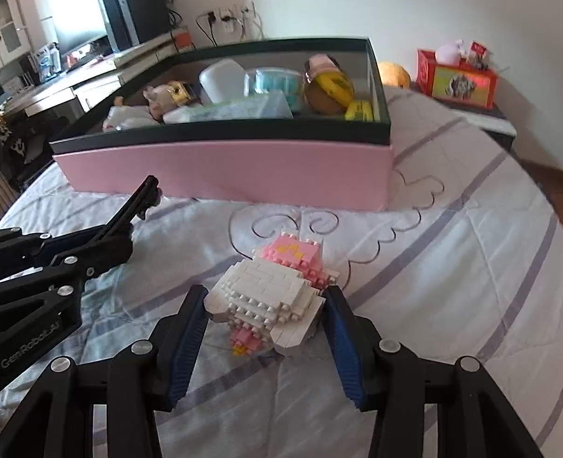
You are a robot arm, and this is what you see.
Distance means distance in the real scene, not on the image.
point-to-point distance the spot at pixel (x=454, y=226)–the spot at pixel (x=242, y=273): 5.0 in.
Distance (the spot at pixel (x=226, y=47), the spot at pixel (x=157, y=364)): 14.8 in.
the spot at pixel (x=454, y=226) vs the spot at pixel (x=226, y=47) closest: The spot at pixel (x=454, y=226).
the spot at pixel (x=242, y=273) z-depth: 4.3 in.
